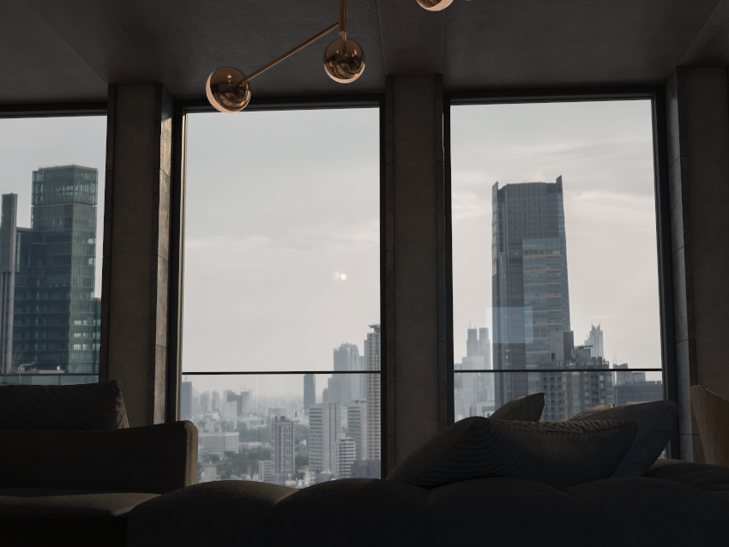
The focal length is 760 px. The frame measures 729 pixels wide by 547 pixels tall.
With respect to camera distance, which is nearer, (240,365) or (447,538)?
(447,538)

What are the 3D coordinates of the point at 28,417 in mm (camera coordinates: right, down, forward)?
(-603, 258, 1355)

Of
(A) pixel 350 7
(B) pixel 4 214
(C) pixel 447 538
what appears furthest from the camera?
(B) pixel 4 214

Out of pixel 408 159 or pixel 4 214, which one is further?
pixel 4 214

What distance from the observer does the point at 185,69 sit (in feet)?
17.0

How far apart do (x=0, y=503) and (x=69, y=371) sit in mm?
4559

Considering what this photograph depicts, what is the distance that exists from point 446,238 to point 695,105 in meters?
1.84

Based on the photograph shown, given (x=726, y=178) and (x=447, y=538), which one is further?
(x=726, y=178)

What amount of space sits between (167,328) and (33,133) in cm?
181

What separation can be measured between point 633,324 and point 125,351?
11.2 feet

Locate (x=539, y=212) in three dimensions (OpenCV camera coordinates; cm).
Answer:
(121, -42, 528)

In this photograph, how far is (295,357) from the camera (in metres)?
5.22

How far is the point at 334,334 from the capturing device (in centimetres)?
523

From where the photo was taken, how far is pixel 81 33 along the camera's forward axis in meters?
4.72

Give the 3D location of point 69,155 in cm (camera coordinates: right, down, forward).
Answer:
(-213, -85, 565)

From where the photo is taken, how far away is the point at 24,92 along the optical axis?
5.53m

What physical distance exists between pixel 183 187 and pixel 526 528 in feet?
16.0

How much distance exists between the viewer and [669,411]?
149 cm

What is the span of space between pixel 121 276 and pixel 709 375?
3.90 m

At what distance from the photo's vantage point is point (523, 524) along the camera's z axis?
98 cm

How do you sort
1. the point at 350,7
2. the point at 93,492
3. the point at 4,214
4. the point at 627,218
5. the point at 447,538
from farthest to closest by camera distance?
1. the point at 4,214
2. the point at 627,218
3. the point at 350,7
4. the point at 93,492
5. the point at 447,538

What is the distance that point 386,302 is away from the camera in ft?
17.1

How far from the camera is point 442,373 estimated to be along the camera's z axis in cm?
482
